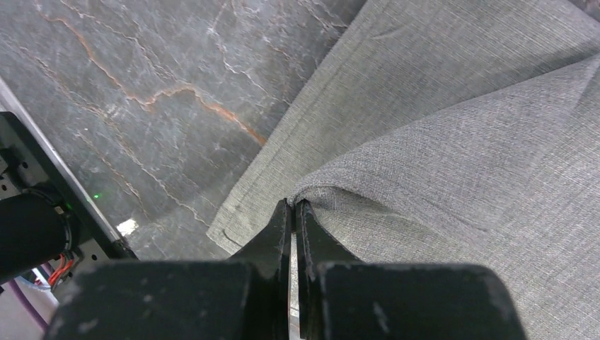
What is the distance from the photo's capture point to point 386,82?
0.183 meters

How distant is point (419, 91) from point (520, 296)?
134mm

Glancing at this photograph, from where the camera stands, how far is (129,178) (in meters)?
0.252

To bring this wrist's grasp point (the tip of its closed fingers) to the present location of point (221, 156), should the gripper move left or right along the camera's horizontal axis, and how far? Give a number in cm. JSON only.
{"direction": "left", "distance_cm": 5.5}

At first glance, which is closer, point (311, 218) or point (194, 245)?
point (311, 218)

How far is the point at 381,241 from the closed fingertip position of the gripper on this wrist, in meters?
0.067

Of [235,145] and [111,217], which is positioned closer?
[235,145]

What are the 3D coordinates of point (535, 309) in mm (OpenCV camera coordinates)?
(139, 81, 178)

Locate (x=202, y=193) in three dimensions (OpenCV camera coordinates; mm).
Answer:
(-74, 17, 237)

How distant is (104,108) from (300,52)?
165 mm

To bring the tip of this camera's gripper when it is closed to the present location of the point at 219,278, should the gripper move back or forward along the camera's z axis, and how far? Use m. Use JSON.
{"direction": "back", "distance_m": 0.116}

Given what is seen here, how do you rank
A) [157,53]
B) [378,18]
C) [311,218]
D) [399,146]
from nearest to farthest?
[311,218], [399,146], [378,18], [157,53]

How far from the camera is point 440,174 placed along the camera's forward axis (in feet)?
0.499

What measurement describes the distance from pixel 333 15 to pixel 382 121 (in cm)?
7.0

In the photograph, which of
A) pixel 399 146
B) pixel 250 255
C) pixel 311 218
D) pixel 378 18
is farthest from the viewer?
pixel 378 18

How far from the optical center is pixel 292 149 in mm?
208

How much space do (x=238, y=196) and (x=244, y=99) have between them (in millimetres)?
71

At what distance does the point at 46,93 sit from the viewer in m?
0.253

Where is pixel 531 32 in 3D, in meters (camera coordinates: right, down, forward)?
(0.121, -0.072, 0.158)

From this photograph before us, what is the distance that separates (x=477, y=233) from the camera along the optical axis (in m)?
0.168

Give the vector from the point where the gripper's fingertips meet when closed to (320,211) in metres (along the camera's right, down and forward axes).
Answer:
(0.014, 0.005, 0.016)

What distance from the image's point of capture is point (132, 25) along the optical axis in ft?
0.711

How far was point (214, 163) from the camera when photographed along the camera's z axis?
0.747ft

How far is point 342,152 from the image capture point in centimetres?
20.0

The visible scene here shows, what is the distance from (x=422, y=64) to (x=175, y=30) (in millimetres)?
164

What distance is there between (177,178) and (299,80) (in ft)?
0.404
